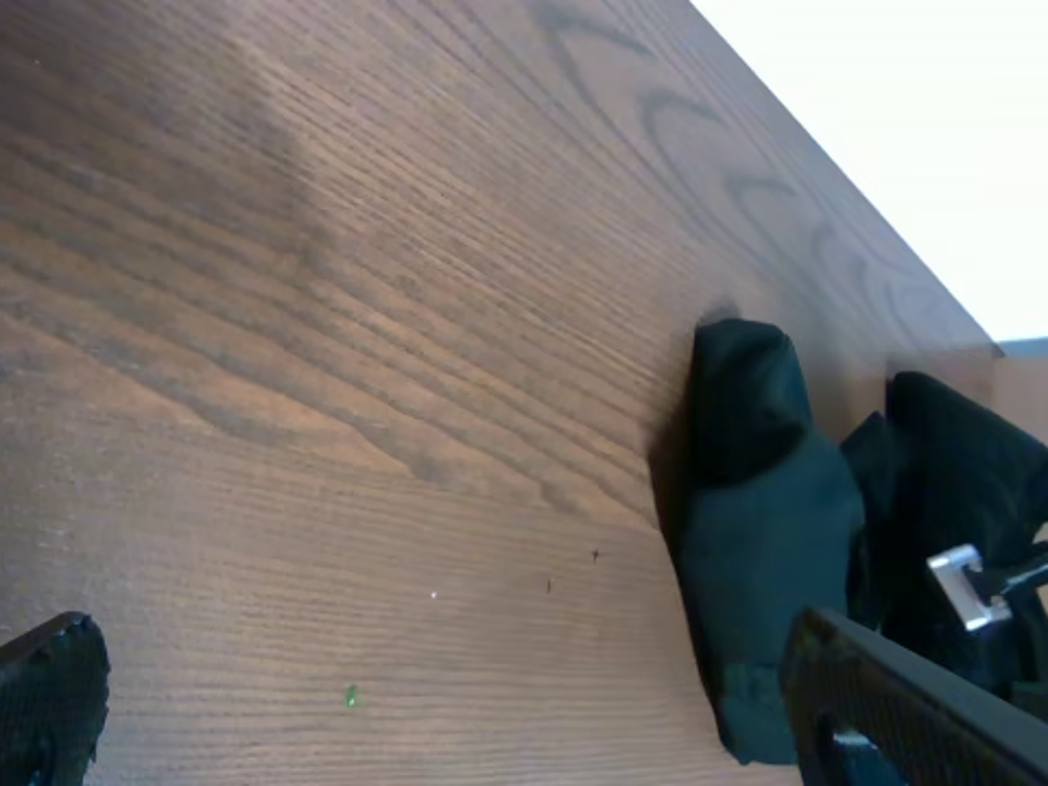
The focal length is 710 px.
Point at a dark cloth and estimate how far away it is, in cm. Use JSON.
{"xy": [776, 514], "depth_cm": 38.8}
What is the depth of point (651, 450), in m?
0.406
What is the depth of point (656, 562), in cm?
40.2
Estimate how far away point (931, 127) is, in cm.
55.5
